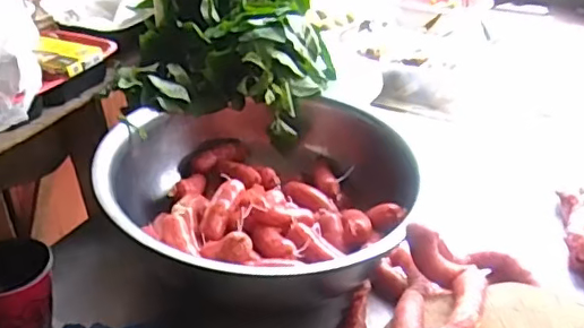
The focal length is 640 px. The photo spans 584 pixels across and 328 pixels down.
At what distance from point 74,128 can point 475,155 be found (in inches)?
24.74

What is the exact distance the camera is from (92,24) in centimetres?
89.7

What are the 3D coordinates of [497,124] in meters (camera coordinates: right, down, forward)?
(0.335, -0.063, 1.064)

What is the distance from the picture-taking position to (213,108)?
2.742ft

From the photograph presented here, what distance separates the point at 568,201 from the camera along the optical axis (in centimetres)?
83.7

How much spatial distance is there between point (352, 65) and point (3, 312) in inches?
27.13

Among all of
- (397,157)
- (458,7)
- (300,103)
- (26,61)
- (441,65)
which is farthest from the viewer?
(458,7)

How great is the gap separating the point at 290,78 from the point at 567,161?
427 mm

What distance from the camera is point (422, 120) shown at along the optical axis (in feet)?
3.714

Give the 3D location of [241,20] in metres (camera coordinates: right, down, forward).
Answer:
(-0.067, -0.185, 0.833)

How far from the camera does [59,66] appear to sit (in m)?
0.756

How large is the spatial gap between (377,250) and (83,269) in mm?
339

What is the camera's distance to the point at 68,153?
2.944 ft

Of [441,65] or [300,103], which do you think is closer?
[300,103]

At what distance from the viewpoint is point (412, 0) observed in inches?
59.97

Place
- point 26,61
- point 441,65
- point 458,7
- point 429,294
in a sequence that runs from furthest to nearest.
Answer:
point 458,7, point 441,65, point 26,61, point 429,294

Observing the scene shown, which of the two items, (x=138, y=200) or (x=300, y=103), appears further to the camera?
(x=300, y=103)

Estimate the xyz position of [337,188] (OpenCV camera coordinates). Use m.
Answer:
(0.056, 0.031, 0.797)

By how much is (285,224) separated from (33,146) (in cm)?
39.4

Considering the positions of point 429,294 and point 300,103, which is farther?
point 300,103

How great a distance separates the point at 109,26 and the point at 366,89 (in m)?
0.406

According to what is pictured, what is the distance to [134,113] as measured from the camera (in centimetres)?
80.7

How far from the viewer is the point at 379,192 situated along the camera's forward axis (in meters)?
0.804
